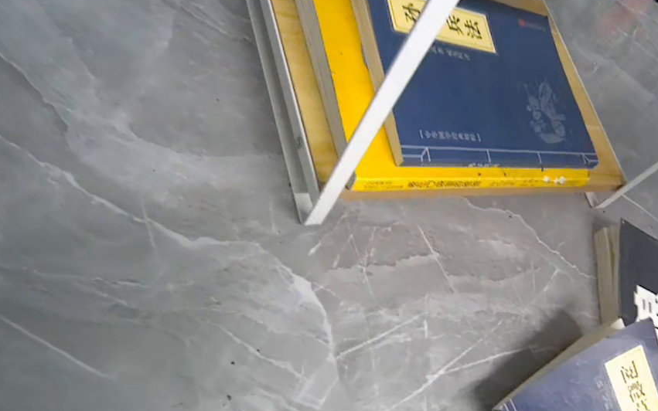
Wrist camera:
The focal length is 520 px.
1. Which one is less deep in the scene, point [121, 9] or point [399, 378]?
Point [399, 378].
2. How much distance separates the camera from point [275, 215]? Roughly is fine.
0.33 m.
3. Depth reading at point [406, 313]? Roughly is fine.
0.32 m.
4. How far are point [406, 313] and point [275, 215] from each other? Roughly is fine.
0.10 m.
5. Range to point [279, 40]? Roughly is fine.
0.35 m.
